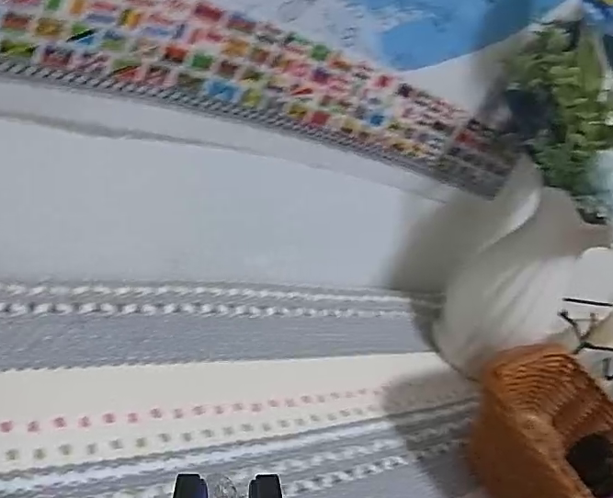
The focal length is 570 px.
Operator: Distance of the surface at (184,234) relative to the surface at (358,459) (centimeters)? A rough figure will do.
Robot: 17 cm.
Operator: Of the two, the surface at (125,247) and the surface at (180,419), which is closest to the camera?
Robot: The surface at (180,419).
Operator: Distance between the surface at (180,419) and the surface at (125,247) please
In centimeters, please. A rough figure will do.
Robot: 11 cm.
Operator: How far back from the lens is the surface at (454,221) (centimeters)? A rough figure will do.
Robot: 49 cm.
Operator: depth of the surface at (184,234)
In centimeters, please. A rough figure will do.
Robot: 34 cm.
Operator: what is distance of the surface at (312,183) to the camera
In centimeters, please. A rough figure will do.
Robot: 37 cm.
